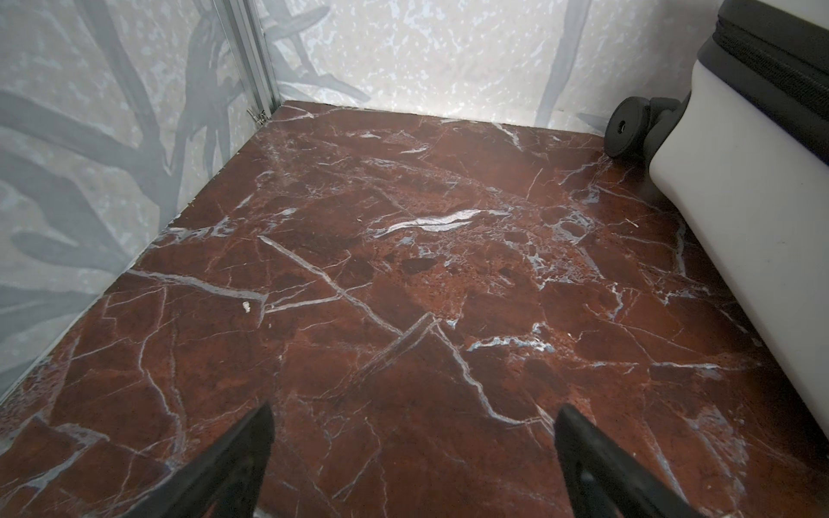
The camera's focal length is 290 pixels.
Does the wheel @ (628, 124) sit on the left-hand side of the gripper in this picture? (yes/no) Answer: no
how far is the wheel @ (628, 124) in front of gripper along the direction its pointing
Measure in m. Digits only. Answer: 0.27
In the wrist image, what vertical offset does the wheel @ (628, 124) have from the end effector's pointing axis, in m? Answer: 0.07 up
